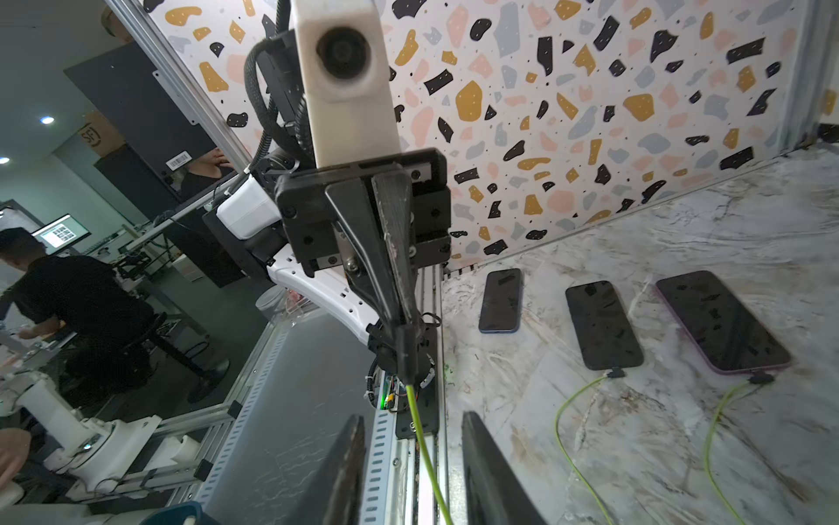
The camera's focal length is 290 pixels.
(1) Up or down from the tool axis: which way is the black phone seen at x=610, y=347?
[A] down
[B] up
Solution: A
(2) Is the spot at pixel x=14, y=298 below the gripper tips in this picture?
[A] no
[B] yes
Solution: A
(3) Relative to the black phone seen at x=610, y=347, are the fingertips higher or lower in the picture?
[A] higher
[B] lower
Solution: B
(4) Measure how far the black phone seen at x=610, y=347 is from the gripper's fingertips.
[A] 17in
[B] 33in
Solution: A
